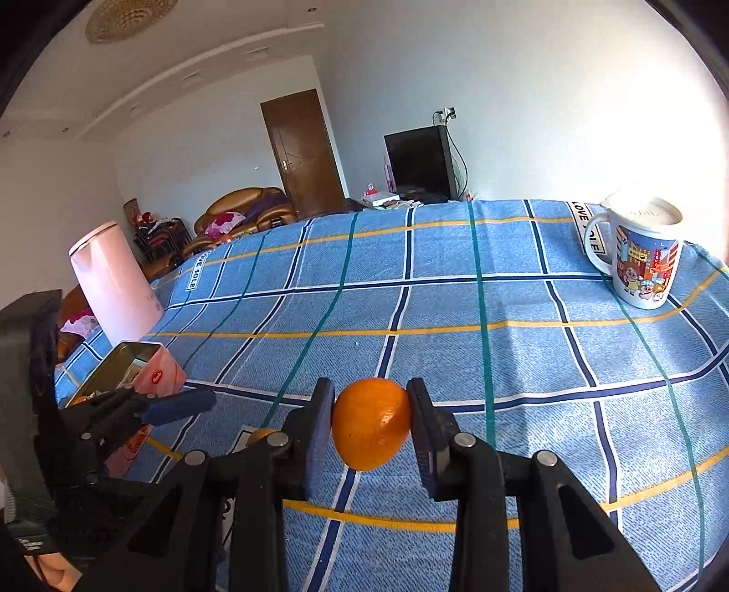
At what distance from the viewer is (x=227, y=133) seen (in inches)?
123.37

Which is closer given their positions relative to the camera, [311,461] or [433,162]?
[311,461]

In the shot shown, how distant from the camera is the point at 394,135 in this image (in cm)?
166.2

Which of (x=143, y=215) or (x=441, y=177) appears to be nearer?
(x=441, y=177)

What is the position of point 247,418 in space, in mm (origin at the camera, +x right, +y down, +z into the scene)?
(-95, 83, 195)

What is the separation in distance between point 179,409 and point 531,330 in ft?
0.89

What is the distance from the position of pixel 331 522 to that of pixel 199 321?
34.4 cm

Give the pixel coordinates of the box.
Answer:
(156, 372)

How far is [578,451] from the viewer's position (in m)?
0.11

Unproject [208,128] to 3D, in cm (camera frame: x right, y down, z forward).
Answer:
(-237.1, -275.3, 297.8)

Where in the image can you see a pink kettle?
[115, 278]

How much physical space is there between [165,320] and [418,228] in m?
0.45

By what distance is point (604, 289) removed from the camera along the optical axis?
216 millimetres

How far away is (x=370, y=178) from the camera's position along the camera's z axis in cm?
302.0

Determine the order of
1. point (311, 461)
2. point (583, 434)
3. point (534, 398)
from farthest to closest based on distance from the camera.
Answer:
point (534, 398)
point (583, 434)
point (311, 461)

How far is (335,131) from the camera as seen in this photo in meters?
3.56

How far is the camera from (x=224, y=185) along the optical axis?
11.488ft

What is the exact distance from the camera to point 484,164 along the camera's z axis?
1.25 metres

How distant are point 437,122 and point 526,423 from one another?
1.75 meters
